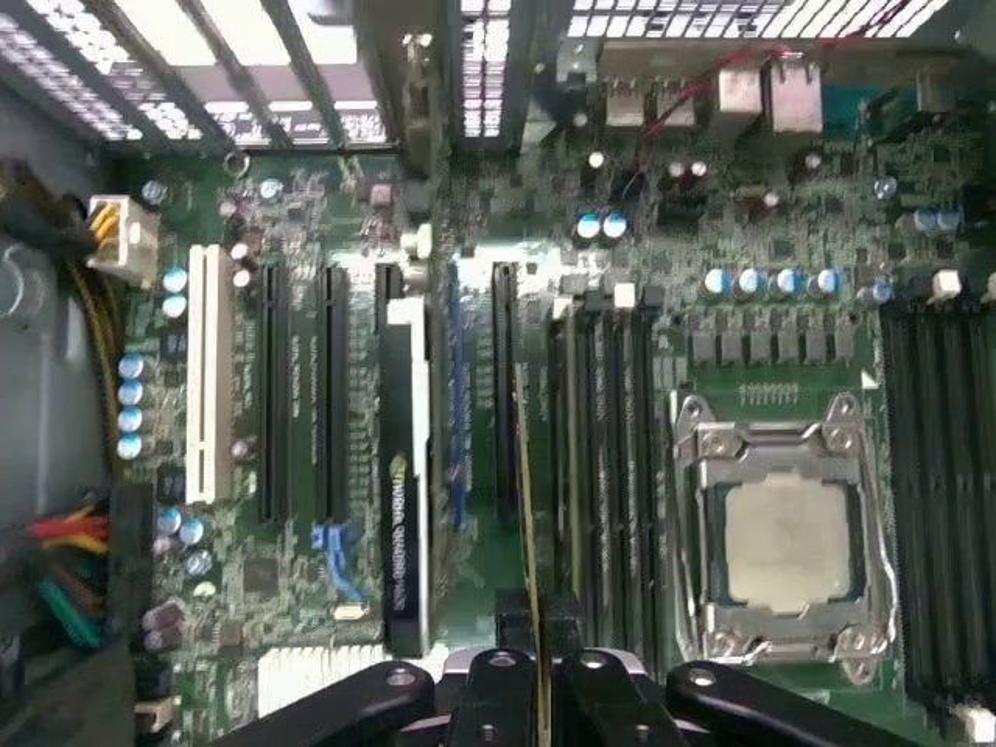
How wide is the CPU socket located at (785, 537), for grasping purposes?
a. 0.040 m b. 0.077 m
b
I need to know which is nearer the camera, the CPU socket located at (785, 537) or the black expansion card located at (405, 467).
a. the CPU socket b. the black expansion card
b
